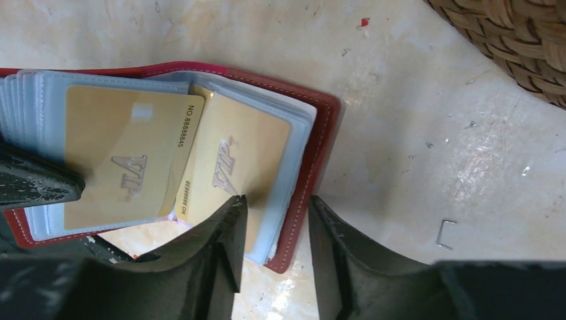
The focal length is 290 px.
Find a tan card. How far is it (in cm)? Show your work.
Pixel: (130, 129)
Edge pixels: (64, 157), (187, 160)
Size in the image = √((187 − 64)² + (160 − 157)²) = 123 px
True size ≈ 5.5 cm
Distance from the camera = focal length × true size / size in the image = 290 × 5.5 / 123 = 13.0 cm
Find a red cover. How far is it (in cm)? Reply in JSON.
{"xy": [323, 101], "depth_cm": 13.6}
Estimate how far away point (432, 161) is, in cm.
12.5
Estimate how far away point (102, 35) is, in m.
0.179
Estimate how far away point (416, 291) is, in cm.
3.8
